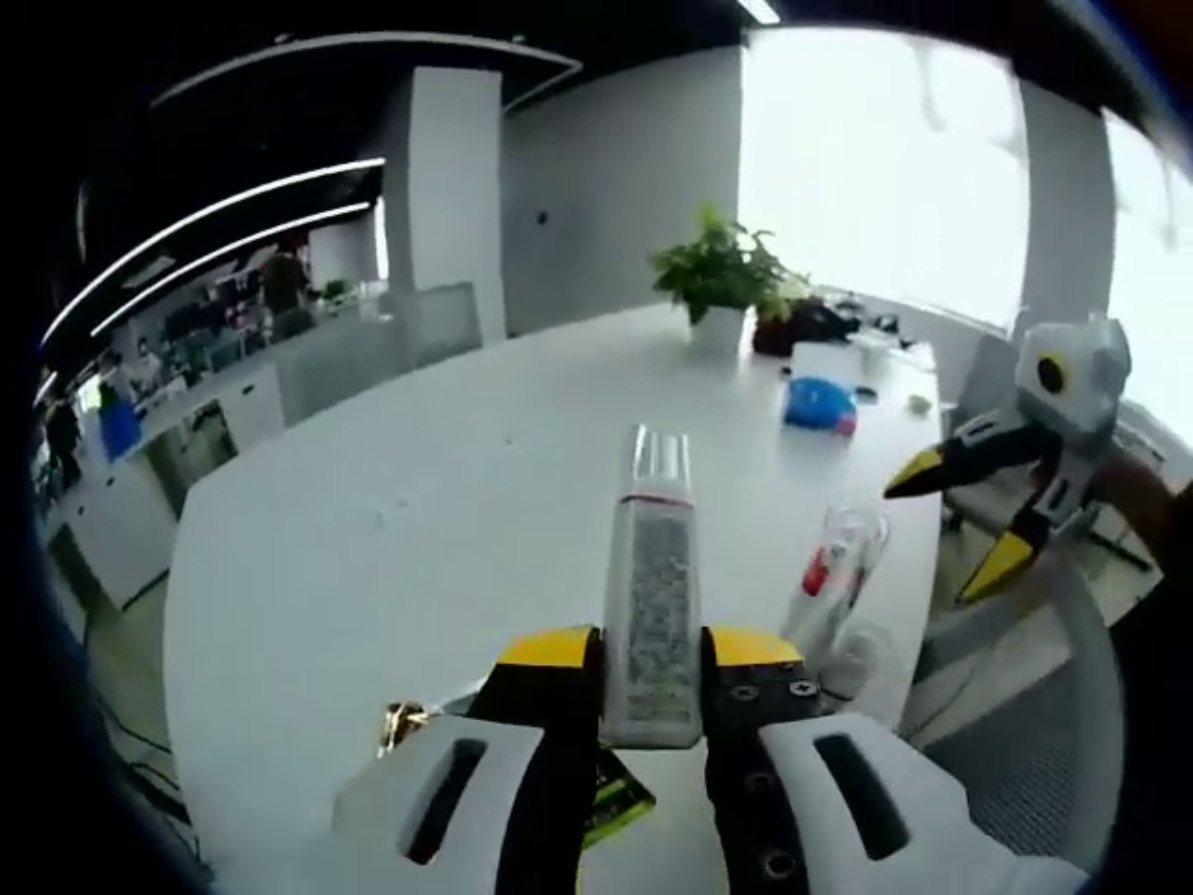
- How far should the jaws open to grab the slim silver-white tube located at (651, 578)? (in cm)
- Around 2.8 centimetres
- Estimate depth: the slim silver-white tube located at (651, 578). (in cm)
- Around 11.7 centimetres
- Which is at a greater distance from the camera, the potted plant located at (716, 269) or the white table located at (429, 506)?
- The potted plant
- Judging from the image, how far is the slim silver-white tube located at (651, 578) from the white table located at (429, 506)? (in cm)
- Around 43.7 centimetres
